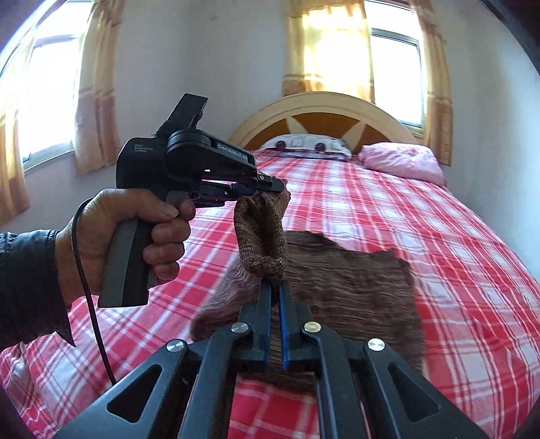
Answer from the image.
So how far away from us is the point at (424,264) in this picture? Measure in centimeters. About 31.9 cm.
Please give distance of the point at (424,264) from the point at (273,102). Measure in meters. About 1.745 m.
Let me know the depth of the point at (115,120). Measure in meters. About 1.044 m.
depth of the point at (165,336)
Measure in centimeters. About 20.3 cm.
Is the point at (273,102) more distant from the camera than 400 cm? No.
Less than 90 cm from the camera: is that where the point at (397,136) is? No.
